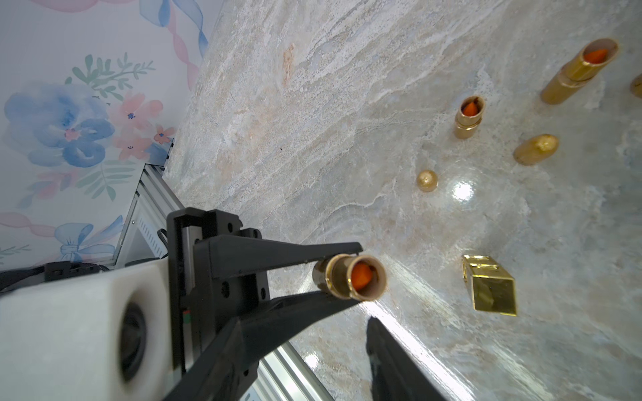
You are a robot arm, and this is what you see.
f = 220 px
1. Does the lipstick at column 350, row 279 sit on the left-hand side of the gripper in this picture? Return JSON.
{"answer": false}
